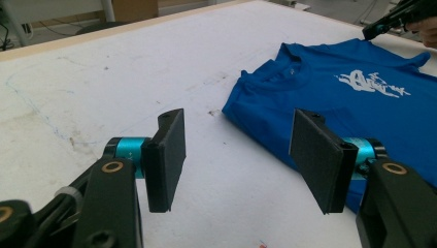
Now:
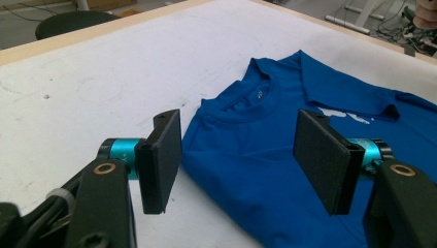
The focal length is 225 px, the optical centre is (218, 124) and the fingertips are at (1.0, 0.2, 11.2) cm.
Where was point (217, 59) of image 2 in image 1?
[250, 46]
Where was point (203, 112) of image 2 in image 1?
[244, 80]
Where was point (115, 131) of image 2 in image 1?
[168, 94]
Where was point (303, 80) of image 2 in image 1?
[331, 62]
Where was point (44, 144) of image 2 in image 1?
[109, 100]
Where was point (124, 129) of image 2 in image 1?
[174, 93]
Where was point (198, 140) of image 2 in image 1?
[242, 101]
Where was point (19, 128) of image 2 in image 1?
[87, 88]
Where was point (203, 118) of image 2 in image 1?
[245, 84]
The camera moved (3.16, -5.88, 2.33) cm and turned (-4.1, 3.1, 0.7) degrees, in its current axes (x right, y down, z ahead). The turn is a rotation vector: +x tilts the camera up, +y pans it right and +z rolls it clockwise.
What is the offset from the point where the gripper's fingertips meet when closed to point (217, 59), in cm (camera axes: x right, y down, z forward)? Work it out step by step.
Same point in image 1: (250, 46)
Lens distortion: small
Corrected for the turn = (250, 46) rotated by (4.1, -3.1, -0.7) degrees = (237, 28)
Shift in y = 28 - 59 = -31 px
Pixels from centre = 28 - 124 = -96 px
Depth = (focal length * move down - pixels from centre * move ahead) / shift = (225 * (-5.88) - (-96) * 2.33) / (-31) = (-1323 - (-223.68)) / (-31) = -1099.32 / (-31) = 35.5 cm
Right of the camera = (x - centre x) * depth / focal length = (217 - 218) * 35.5 / 225 = -0.2 cm
Down from the camera = (y - centre y) * depth / focal length = (59 - 124) * 35.5 / 225 = -10.3 cm
Offset = (right, down, depth) - fingertips = (-0.2, -10.3, 35.5) - (1.0, 0.2, 11.2) = (-1.2, -10.5, 24.3) cm
Would the fingertips close on that exact spot? no
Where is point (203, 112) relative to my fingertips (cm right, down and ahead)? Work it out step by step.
Same point in image 1: (244, 80)
Lens distortion: small
Corrected for the turn = (244, 80) rotated by (4.1, -3.1, -0.7) degrees = (231, 63)
Shift in y = 63 - 112 = -49 px
Pixels from centre = 63 - 124 = -61 px
Depth = (focal length * move down - pixels from centre * move ahead) / shift = (225 * (-5.88) - (-61) * 2.33) / (-49) = (-1323 - (-142.13)) / (-49) = -1180.87 / (-49) = 24.1 cm
Right of the camera = (x - centre x) * depth / focal length = (203 - 218) * 24.1 / 225 = -1.6 cm
Down from the camera = (y - centre y) * depth / focal length = (112 - 124) * 24.1 / 225 = -1.3 cm
Offset = (right, down, depth) - fingertips = (-1.6, -1.3, 24.1) - (1.0, 0.2, 11.2) = (-2.6, -1.5, 12.9) cm
Would the fingertips close on that exact spot? no
